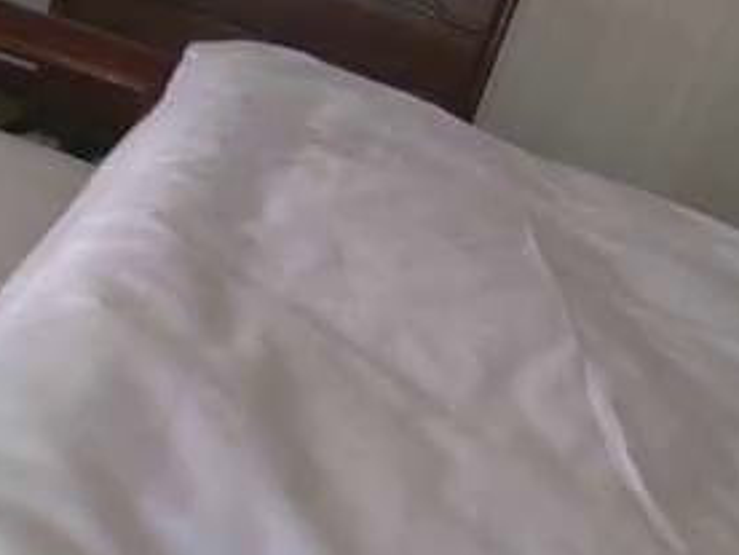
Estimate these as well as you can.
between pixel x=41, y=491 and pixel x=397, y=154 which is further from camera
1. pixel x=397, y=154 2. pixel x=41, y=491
1
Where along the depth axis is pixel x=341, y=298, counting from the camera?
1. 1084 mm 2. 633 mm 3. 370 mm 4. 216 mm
2
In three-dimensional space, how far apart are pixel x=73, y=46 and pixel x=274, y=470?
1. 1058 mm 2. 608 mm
1
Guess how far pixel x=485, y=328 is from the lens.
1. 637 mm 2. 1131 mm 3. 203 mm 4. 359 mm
1
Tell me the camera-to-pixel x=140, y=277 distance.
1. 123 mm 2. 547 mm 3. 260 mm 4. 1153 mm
2
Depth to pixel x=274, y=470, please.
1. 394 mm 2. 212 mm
1
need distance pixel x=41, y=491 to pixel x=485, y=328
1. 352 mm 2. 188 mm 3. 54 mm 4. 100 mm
1
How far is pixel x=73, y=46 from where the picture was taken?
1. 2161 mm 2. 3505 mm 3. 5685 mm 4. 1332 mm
4
